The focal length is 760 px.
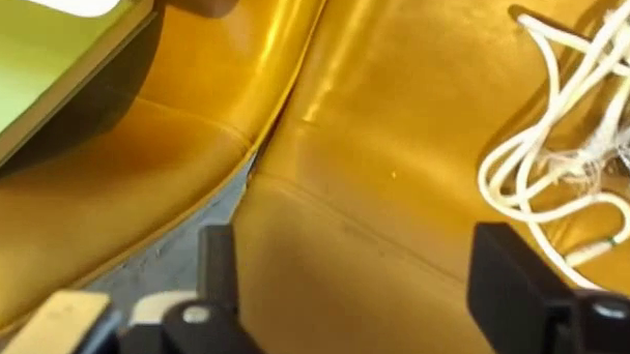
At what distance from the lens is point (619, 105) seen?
20.35 inches

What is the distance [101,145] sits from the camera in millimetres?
528

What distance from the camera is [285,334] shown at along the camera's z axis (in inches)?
17.68

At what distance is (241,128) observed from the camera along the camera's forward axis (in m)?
0.563

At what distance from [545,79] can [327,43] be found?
0.150 m

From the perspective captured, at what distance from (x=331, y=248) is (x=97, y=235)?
0.552 ft

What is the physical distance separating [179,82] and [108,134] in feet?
0.250

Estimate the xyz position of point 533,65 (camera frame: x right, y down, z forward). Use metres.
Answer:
(0.145, -0.075, 0.535)

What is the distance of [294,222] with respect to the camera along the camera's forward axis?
53.7 centimetres

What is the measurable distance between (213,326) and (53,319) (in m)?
0.026

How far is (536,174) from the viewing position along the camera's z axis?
54.4 centimetres

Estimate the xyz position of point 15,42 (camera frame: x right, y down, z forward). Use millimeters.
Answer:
(-208, -94, 510)

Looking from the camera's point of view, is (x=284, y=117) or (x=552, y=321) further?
(x=284, y=117)

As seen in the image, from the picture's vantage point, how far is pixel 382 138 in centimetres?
56.2

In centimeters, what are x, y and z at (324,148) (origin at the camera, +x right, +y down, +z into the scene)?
(0.6, -2.1, 56.6)

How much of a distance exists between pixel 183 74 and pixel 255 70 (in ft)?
0.196

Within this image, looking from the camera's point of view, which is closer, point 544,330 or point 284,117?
point 544,330

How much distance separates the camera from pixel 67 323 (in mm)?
117

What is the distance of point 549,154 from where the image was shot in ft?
1.762

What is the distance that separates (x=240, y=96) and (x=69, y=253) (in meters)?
0.203

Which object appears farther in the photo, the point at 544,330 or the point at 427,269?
the point at 427,269
